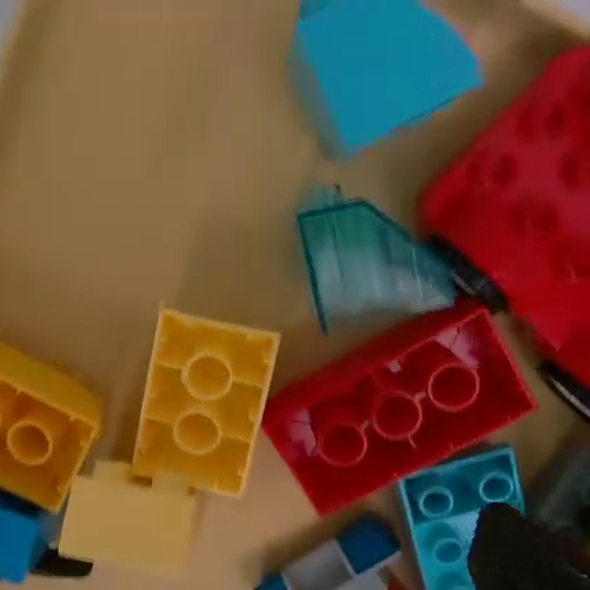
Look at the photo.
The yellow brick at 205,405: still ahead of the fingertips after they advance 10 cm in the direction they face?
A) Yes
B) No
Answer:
B
